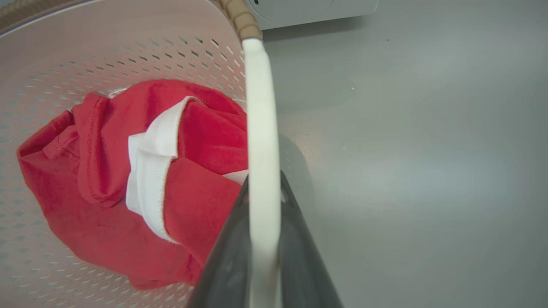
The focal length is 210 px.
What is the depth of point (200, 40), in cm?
16.1
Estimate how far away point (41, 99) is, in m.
0.205
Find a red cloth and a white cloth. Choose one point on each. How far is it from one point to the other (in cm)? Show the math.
Red cloth: pixel (73, 157), depth ≈ 20.5 cm
White cloth: pixel (153, 151), depth ≈ 14.8 cm
Difference across the image ≈ 11.6 cm
Depth difference = 20.5 - 14.8 = 5.7 cm
Straight-line distance = √(difference across the image² + depth difference²) = √(11.6² + 5.7²) = 12.9 cm
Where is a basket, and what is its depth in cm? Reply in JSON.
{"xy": [82, 47], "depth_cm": 17.2}
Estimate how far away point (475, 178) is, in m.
0.199
